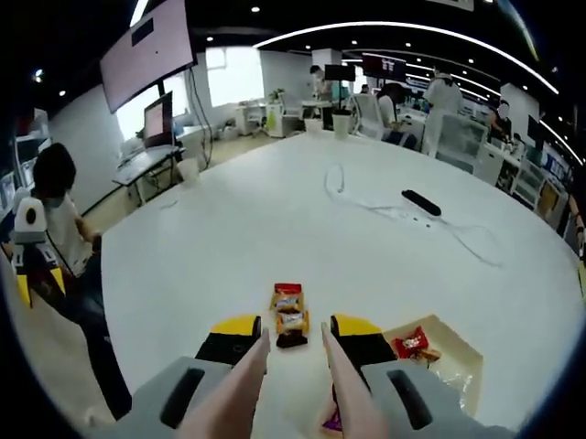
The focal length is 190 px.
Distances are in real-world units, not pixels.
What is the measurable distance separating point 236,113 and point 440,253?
5.207 meters

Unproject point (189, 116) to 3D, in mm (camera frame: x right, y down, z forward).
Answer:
(-2484, -2563, 3514)

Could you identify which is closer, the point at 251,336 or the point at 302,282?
the point at 251,336

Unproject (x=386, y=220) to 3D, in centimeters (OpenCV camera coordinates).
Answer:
(24.9, -1.3, 48.9)

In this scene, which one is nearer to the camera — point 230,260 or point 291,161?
point 230,260

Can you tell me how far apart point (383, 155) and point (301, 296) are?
1.098 metres

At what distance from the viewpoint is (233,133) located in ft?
13.004

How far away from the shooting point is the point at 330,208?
21.40 inches

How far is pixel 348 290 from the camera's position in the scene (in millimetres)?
318

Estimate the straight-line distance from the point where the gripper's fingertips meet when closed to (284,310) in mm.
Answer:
167

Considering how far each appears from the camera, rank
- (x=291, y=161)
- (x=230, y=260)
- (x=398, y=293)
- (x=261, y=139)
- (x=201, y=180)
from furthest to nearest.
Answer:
1. (x=261, y=139)
2. (x=291, y=161)
3. (x=201, y=180)
4. (x=230, y=260)
5. (x=398, y=293)

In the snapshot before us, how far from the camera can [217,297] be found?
0.306m

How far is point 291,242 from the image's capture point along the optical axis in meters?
0.427

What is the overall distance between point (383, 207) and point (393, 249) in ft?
0.630

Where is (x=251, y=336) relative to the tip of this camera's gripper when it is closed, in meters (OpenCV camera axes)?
(-0.032, -0.004, -0.049)

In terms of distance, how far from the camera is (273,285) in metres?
0.333

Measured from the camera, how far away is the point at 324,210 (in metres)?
0.533

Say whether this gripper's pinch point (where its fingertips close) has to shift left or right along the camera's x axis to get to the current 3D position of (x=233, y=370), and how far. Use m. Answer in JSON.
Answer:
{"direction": "left", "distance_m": 0.033}

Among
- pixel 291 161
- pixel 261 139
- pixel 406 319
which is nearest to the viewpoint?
pixel 406 319

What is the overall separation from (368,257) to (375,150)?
1.047 meters

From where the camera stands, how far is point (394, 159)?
3.286 feet

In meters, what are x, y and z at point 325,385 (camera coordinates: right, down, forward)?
(0.039, 0.210, 0.187)

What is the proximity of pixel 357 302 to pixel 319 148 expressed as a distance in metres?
1.030

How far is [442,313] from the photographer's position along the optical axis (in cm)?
25.0

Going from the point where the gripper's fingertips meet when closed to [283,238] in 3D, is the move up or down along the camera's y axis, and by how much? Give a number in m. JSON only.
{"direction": "up", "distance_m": 0.027}

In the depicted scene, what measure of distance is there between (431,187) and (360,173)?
33.8cm

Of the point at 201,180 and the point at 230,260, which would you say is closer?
the point at 230,260
